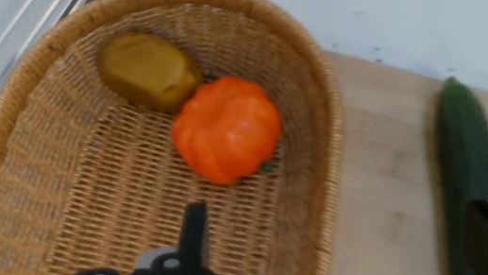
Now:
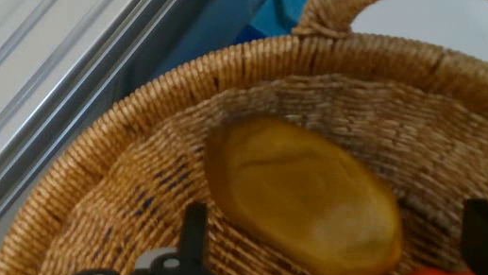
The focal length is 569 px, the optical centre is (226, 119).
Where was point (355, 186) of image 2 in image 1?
[163, 49]
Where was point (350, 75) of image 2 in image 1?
[159, 6]
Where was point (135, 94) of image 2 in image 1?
[50, 29]
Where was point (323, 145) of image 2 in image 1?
[147, 36]
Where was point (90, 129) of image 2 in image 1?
[30, 48]
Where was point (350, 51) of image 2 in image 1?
out of view
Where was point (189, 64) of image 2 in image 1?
[75, 11]
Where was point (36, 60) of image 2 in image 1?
[6, 63]
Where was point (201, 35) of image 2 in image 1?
hidden
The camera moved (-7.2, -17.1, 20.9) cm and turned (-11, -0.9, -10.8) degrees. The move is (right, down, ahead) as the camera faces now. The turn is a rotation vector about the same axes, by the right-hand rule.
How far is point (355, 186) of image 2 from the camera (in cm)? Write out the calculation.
In image 1: (163, 49)
Lens distortion: small
Corrected for the turn = (163, 49) rotated by (11, 0.9, 10.8) degrees = (195, -76)
Disparity in y = -76 - 186 = -262 px
Pixels from centre = -76 - 119 = -195 px
Depth = (focal length · move down - pixels from centre · move ahead) / disparity = (569 · (-17.1) - (-195) · 20.9) / (-262) = (-9729.9 - (-4075.5)) / (-262) = -5654.4 / (-262) = 21.6 cm
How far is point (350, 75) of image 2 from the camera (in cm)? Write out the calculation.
In image 1: (159, 6)
Lens distortion: small
Corrected for the turn = (159, 6) rotated by (11, 0.9, 10.8) degrees = (199, -123)
Disparity in y = -123 - 75 = -198 px
Pixels from centre = -123 - 119 = -242 px
Depth = (focal length · move down - pixels from centre · move ahead) / disparity = (569 · (-17.1) - (-242) · 20.9) / (-198) = (-9729.9 - (-5057.8)) / (-198) = -4672.1 / (-198) = 23.6 cm
